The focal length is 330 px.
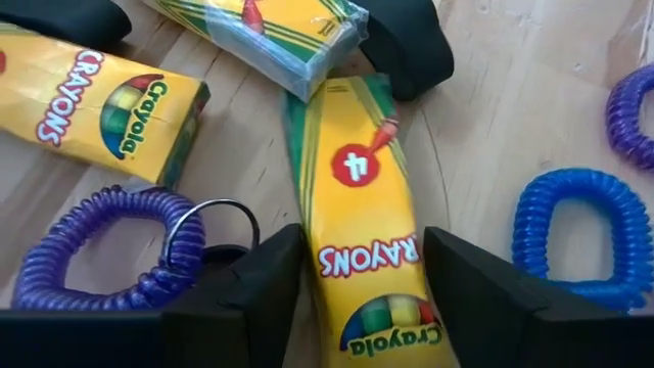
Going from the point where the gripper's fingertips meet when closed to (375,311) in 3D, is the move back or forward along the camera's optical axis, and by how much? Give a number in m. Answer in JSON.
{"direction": "back", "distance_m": 0.026}

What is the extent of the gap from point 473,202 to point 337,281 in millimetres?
55

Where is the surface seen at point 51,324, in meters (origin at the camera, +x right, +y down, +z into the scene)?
(-0.030, 0.015, 0.035)

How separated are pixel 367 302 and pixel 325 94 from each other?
61mm

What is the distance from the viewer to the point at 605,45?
5.06 inches

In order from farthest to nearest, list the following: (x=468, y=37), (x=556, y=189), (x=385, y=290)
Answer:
(x=468, y=37) → (x=556, y=189) → (x=385, y=290)

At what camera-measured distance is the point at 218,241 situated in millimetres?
100

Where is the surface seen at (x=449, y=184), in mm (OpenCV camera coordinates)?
(40, -1, 111)

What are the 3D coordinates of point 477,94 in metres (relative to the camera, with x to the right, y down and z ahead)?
(0.054, -0.034, 0.121)

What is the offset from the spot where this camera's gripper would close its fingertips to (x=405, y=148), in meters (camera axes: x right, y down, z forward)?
(0.016, -0.032, 0.004)

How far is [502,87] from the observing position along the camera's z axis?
122 mm

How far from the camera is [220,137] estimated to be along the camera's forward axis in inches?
4.29

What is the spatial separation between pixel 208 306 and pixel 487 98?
0.114 m

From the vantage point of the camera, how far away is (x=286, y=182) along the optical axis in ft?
0.353

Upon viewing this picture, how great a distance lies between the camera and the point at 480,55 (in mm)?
125

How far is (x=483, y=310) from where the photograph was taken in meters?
0.070

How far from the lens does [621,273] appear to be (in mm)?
103

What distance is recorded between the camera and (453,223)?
10.8 cm

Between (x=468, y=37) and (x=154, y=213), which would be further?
(x=468, y=37)

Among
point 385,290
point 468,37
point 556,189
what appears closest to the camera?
point 385,290

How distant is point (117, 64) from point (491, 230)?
0.129 meters

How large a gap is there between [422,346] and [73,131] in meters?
0.113

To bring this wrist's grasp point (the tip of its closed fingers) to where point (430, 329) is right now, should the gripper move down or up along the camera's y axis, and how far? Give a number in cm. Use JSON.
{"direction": "down", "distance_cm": 1.7}

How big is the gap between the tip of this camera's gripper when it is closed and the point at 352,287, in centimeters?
2.6

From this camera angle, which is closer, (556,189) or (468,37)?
(556,189)

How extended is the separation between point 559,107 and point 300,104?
9.6 centimetres

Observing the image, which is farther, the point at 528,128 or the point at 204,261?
the point at 528,128
